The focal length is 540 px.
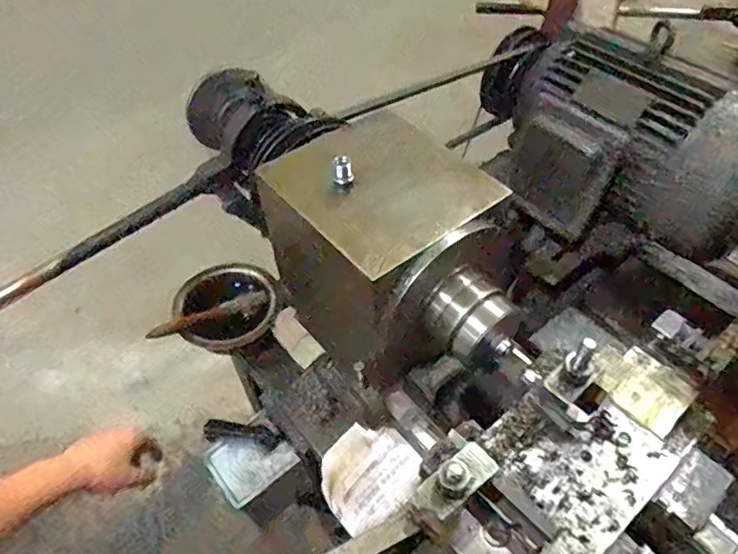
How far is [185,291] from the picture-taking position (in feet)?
2.396

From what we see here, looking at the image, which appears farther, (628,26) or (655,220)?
(628,26)

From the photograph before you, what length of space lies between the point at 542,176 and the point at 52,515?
1.268 meters

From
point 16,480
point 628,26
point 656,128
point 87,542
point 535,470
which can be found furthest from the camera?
point 87,542

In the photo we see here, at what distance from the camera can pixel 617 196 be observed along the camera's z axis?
596mm

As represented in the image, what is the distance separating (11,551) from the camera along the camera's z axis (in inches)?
46.33

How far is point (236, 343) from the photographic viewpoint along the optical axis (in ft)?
2.235

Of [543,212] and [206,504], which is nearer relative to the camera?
[543,212]

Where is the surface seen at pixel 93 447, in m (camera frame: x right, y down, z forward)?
(-0.283, 0.176, 0.568)

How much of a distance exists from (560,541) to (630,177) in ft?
1.296

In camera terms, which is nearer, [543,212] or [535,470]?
[535,470]

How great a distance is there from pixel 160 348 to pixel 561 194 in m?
1.215

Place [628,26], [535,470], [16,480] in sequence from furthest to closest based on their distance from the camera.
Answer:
[628,26] > [16,480] > [535,470]

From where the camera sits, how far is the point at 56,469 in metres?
0.526

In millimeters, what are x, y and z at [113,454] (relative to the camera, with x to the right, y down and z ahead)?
(-272, 189, 586)

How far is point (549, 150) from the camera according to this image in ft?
2.030

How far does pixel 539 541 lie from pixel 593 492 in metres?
0.061

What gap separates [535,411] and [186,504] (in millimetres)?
1135

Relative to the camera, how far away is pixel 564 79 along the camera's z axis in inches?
24.61

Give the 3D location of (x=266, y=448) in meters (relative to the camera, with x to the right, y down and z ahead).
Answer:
(-0.130, 0.218, 0.692)

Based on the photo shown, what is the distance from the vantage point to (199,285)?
28.87 inches

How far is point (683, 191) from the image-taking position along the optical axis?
570 mm

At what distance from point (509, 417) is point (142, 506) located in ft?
3.817
